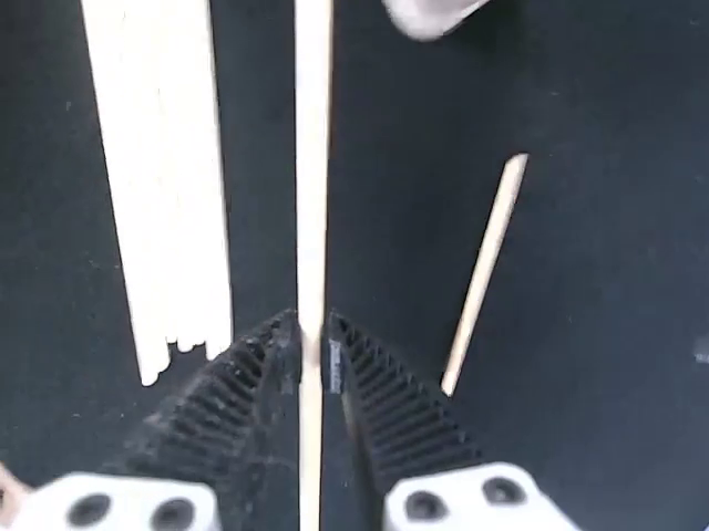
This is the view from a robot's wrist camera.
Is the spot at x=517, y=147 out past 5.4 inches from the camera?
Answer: Yes.
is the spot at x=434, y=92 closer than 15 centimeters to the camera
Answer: No.
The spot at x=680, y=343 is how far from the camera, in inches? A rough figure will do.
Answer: 12 inches.
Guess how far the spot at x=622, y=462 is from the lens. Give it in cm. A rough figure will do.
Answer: 30 centimeters.
